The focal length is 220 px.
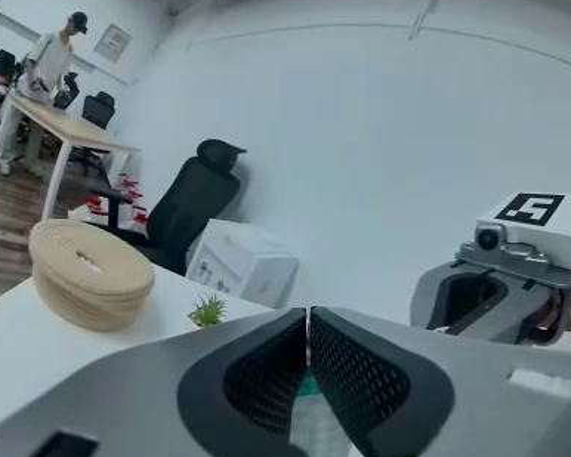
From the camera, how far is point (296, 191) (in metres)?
1.069

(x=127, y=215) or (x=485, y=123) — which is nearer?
(x=485, y=123)

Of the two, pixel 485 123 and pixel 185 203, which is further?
pixel 185 203

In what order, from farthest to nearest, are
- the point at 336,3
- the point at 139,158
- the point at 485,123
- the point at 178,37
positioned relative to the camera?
the point at 178,37, the point at 139,158, the point at 336,3, the point at 485,123

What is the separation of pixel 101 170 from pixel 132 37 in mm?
2518

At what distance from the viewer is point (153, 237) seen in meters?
1.251

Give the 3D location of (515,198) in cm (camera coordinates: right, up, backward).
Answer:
(22.2, 2.0, -15.2)

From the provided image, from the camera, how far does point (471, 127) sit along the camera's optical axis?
661 mm

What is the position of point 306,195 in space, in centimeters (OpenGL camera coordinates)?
(10.0, 15.2, -103.7)

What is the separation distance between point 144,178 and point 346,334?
2492 millimetres

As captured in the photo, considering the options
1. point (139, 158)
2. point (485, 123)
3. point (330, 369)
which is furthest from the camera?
point (139, 158)

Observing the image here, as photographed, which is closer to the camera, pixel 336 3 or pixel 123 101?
pixel 336 3

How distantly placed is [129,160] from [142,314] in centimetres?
247.5

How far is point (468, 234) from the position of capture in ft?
2.170

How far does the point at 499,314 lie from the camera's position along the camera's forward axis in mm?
97

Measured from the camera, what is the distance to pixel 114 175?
8.774 feet

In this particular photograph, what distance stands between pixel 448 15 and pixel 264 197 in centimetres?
147.8

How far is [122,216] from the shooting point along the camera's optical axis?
138.1cm

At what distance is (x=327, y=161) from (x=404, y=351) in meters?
1.009

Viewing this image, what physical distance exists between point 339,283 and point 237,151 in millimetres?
814

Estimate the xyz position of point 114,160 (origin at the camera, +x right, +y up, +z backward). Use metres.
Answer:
(-2.549, 0.912, -2.815)

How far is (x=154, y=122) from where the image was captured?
2.184 metres

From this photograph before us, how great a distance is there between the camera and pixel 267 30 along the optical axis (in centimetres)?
142.0
